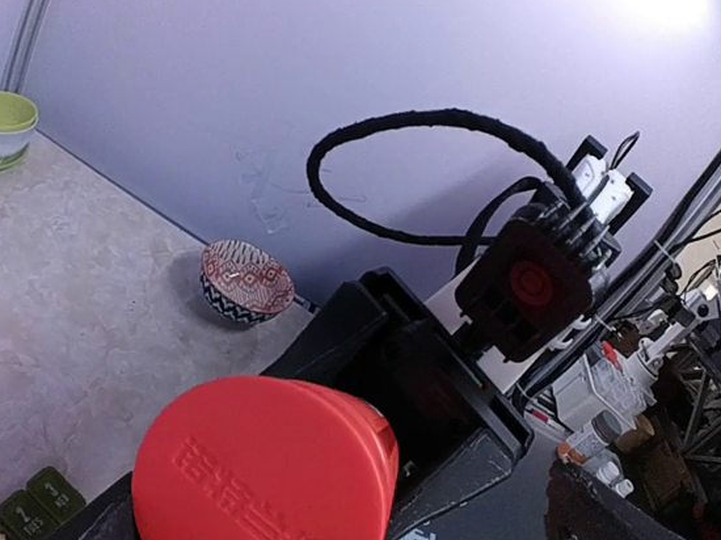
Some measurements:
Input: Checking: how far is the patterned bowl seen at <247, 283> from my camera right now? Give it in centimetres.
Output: 55.9 cm
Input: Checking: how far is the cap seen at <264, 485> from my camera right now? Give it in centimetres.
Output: 7.5 cm
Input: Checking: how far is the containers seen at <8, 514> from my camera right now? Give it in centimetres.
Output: 21.1 cm
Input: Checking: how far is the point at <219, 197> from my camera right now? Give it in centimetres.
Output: 66.4 cm
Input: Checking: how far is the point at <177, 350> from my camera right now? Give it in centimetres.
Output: 44.3 cm
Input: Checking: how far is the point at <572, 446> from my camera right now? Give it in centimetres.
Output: 66.5 cm
